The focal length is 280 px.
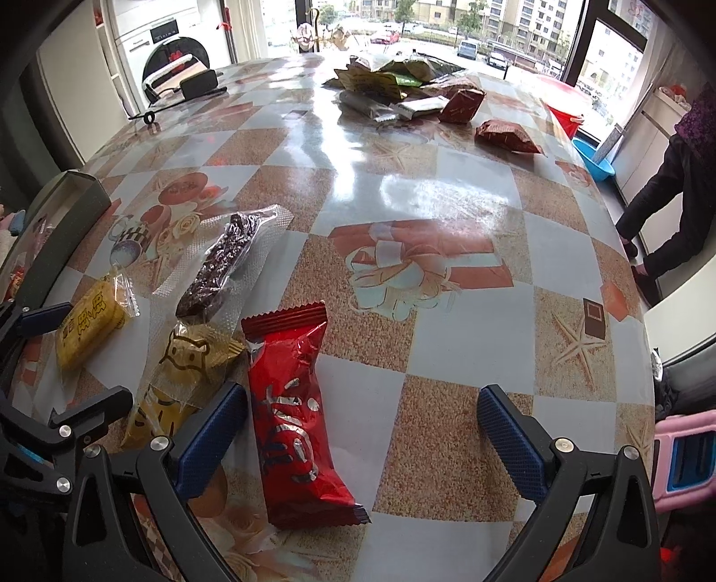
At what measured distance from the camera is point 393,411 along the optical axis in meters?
0.108

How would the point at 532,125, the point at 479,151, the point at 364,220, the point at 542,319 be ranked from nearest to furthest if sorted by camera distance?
the point at 542,319, the point at 364,220, the point at 479,151, the point at 532,125

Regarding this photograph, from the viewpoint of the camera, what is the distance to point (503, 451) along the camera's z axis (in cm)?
8.1

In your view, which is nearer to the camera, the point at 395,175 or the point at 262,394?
the point at 262,394

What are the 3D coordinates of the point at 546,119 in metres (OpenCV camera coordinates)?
(0.269, -0.270, 0.262)

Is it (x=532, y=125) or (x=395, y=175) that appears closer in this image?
(x=395, y=175)

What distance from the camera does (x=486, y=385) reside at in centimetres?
11.2

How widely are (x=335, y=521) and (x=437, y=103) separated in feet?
1.100

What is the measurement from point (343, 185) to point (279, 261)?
69 millimetres

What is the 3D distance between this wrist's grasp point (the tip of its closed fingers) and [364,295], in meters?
0.042

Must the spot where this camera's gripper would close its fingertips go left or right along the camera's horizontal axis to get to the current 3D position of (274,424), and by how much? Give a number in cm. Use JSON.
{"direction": "left", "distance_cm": 3.1}

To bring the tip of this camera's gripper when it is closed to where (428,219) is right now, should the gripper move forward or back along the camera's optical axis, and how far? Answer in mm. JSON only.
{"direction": "forward", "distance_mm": 25}

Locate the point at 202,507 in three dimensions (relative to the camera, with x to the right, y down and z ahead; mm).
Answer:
(-71, 90, 84)

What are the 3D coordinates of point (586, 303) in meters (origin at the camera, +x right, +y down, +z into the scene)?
(0.140, -0.002, 0.129)

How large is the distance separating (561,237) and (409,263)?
0.389 feet

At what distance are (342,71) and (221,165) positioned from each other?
162 mm

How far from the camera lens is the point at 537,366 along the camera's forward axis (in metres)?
0.115

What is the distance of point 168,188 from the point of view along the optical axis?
178mm

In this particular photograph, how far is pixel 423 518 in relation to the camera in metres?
0.086

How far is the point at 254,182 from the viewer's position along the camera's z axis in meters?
0.172

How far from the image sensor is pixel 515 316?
12.7 cm

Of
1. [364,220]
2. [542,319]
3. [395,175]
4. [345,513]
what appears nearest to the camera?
[345,513]

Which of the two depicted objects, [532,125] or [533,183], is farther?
[532,125]

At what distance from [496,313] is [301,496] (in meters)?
0.119

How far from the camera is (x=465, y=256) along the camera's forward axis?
0.143 m

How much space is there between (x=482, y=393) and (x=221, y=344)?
11.4 centimetres

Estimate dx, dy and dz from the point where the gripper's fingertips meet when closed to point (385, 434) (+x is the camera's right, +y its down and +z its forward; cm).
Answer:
(0.9, 1.6, -2.5)
